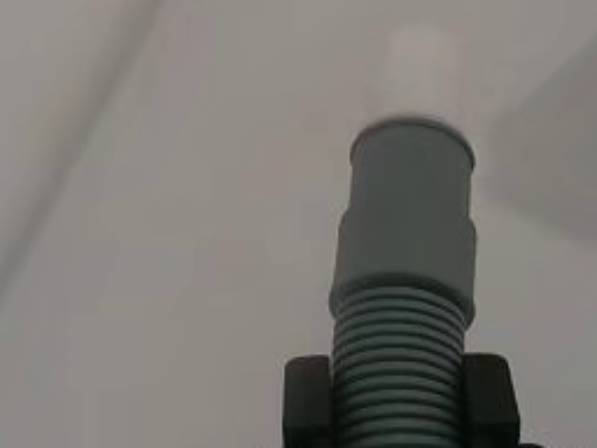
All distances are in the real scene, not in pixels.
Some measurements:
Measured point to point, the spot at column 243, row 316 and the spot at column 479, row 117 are 7.9 centimetres apart.
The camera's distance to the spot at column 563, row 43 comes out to 24.1 centimetres.
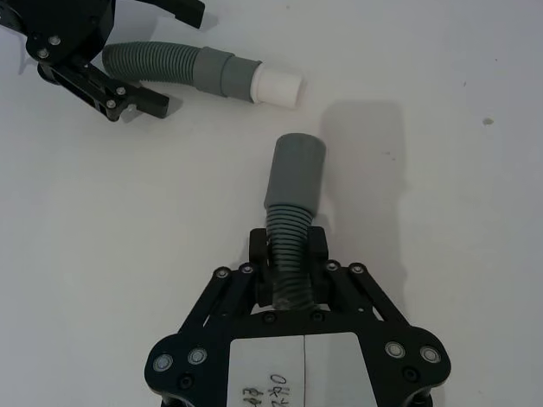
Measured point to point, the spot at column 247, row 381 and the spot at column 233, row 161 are 11.7 centimetres apart.
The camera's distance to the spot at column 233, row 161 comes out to 18.3 centimetres.
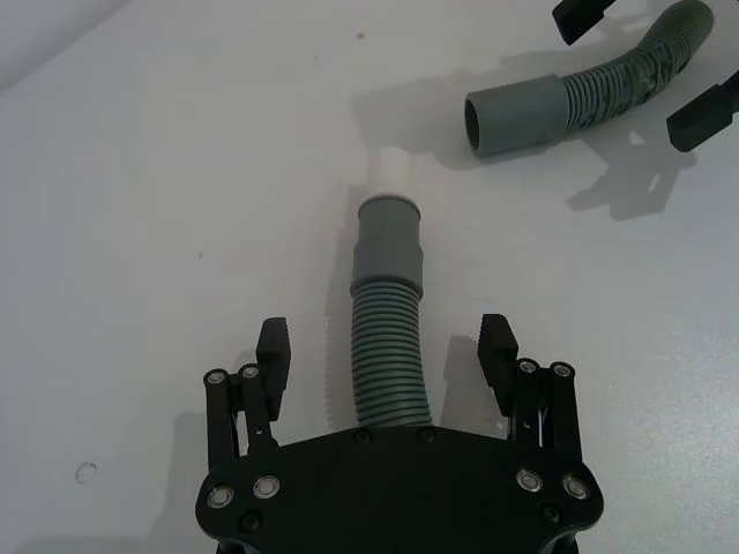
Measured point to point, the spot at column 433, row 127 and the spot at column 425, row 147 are 1.3 centimetres apart.
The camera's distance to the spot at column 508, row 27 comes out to 24.2 centimetres.
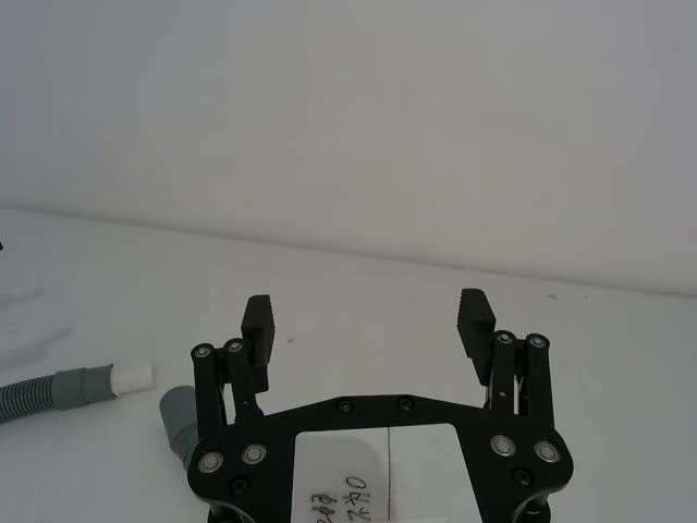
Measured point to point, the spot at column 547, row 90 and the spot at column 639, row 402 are 25.3 centimetres apart.
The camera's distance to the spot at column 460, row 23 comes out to 33.8 centimetres.
